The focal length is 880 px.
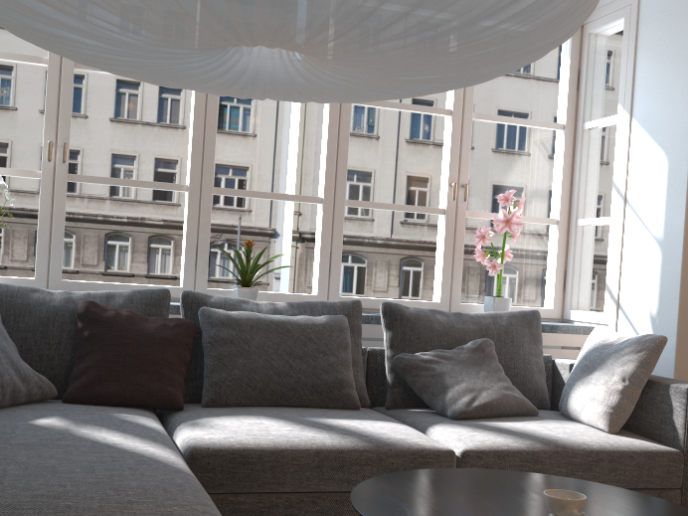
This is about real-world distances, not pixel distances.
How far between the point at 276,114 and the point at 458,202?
54.1m

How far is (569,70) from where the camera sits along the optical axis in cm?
497

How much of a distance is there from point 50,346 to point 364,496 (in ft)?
5.98

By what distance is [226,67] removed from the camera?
2.12 m

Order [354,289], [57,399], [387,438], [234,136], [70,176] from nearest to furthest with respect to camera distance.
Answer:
[387,438], [57,399], [70,176], [354,289], [234,136]

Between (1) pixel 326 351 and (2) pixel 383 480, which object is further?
(1) pixel 326 351

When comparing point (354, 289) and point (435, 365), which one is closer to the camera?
point (435, 365)

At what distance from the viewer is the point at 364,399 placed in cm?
380

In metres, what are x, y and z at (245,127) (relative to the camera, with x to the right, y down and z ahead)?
(-6.52, -8.55, 58.01)

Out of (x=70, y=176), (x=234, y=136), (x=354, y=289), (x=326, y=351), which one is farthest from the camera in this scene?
(x=234, y=136)

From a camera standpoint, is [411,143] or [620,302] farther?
[411,143]

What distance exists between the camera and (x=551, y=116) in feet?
175

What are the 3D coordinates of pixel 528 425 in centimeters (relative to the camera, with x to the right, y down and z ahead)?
(74, 67, 351)

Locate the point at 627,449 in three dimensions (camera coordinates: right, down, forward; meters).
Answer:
(1.07, 0.73, 3.32)

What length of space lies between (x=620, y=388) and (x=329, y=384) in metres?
1.18

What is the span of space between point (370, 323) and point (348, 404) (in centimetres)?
72

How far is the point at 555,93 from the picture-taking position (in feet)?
175

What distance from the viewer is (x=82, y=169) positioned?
58.1m

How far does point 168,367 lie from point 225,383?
0.23 meters

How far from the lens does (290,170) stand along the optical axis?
2861 centimetres

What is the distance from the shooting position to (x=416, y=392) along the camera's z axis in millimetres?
3735

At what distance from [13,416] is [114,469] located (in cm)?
84

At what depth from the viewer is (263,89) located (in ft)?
7.43
